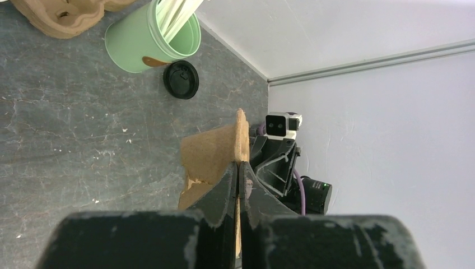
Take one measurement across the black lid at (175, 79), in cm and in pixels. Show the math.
True size ≈ 9.1 cm
Edge pixels: (163, 79), (198, 79)
Apparent size = 198 − 163 = 35 px
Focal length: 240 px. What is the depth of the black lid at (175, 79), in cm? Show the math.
Depth = focal length × true size / apparent size = 240 × 9.1 / 35 = 62.4 cm
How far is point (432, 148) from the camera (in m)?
0.728
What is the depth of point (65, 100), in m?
0.405
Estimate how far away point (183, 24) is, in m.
0.435
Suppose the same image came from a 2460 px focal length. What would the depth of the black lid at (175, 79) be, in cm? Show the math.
Depth = focal length × true size / apparent size = 2460 × 9.1 / 35 = 639.6 cm
